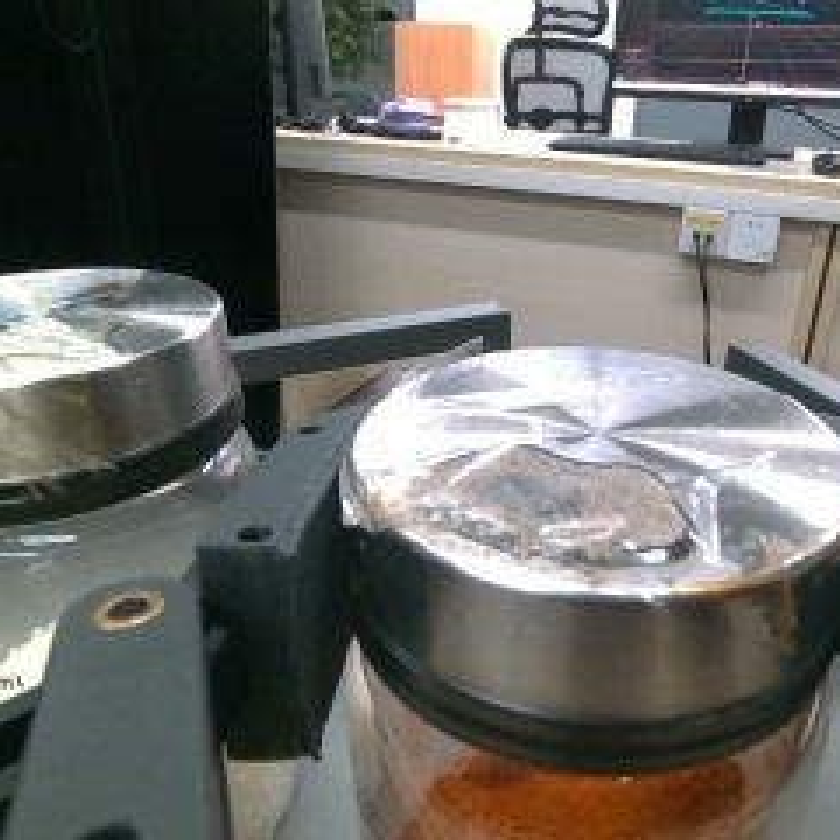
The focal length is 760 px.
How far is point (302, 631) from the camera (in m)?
0.07
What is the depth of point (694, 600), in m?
0.07
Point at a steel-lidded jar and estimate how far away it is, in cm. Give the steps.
Location: (603, 498)
Edge pixels: (359, 594), (835, 589)
Apparent size = √((835 - 359)² + (594 - 589)²) = 476 px
Real size ≈ 4.8 cm
Distance from the camera = focal length × real size / apparent size = 760 × 4.8 / 476 = 7.7 cm
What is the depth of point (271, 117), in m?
1.40
